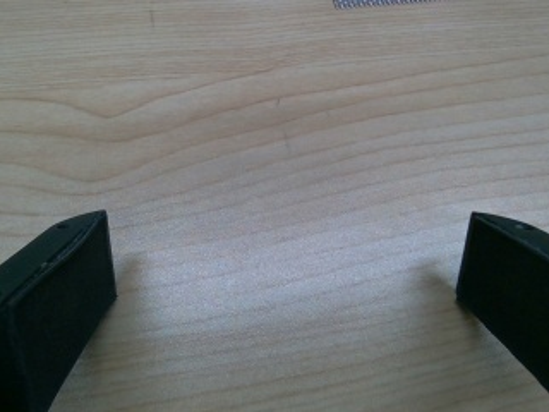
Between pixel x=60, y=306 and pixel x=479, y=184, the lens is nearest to pixel x=60, y=306.
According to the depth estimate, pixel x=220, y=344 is 4 inches from the camera.
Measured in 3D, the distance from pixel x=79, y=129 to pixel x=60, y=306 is 3 inches.
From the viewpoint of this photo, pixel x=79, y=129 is 5 inches away.
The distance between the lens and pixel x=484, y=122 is 5 inches.
